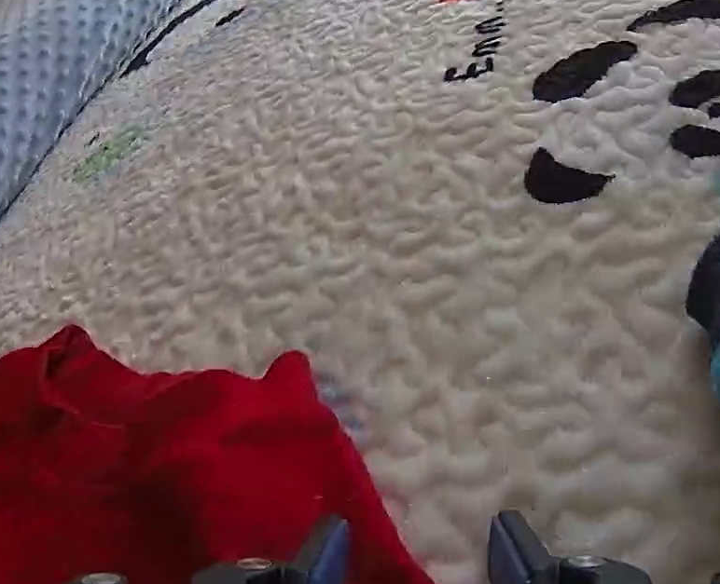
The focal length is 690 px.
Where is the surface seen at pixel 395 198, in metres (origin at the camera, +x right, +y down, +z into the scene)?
(0.013, -0.035, 0.259)

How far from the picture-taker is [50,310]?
1.091 ft

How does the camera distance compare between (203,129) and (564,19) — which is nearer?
(564,19)

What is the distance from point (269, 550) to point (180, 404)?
0.062 metres

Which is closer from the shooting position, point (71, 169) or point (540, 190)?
point (540, 190)

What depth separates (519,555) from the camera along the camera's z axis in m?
0.102

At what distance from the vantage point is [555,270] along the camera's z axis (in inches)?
7.90

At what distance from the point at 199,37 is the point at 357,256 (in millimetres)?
387

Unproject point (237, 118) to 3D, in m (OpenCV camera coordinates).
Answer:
(-0.070, -0.099, 0.381)

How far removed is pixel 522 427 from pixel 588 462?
2.1cm

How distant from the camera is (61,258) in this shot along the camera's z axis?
36.7cm

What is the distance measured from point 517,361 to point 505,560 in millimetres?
82

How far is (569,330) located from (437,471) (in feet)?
0.175

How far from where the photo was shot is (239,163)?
33.9 cm

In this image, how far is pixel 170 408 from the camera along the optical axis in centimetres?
19.4

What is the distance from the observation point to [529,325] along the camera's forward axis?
191 mm

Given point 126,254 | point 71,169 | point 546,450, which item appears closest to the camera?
point 546,450

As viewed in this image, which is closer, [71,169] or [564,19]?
[564,19]

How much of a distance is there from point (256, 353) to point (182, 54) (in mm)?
388

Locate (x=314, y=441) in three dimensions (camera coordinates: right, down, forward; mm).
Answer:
(-11, 36, 165)

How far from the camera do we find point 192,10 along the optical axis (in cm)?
63.9

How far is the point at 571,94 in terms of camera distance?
25.8 cm

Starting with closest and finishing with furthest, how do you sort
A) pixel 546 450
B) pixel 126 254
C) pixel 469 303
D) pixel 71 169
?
1. pixel 546 450
2. pixel 469 303
3. pixel 126 254
4. pixel 71 169
